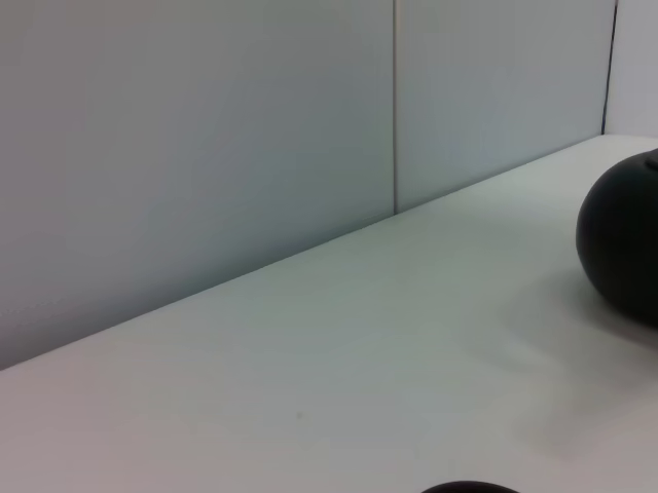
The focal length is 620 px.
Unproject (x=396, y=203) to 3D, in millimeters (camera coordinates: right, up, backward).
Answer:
(67, 41, -562)

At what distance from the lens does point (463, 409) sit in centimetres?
29.0

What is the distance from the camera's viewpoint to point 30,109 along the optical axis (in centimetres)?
33.8

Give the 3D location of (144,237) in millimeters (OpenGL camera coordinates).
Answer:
(-113, 7, -400)

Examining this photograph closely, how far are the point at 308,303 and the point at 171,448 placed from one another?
14.7cm

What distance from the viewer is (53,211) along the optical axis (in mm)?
359

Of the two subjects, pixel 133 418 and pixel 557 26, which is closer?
pixel 133 418

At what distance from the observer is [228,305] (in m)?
0.407

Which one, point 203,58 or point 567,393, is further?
point 203,58

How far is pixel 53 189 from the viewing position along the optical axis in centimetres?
35.6

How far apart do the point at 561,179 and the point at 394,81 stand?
222 mm

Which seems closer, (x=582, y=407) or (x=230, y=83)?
(x=582, y=407)

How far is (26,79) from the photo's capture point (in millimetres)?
332

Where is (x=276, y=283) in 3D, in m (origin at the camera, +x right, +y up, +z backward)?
(-0.032, -0.024, -0.434)

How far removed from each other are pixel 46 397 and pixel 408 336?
0.635 feet

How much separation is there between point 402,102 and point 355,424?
0.327 metres

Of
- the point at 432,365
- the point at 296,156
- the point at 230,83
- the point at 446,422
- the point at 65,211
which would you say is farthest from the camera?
the point at 296,156

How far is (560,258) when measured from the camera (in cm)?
44.7

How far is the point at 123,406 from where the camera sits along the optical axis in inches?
12.16

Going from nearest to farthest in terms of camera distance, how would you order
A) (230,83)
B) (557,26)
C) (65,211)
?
1. (65,211)
2. (230,83)
3. (557,26)

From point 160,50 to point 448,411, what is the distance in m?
0.263

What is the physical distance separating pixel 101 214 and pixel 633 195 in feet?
0.981

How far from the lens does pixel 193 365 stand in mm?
340
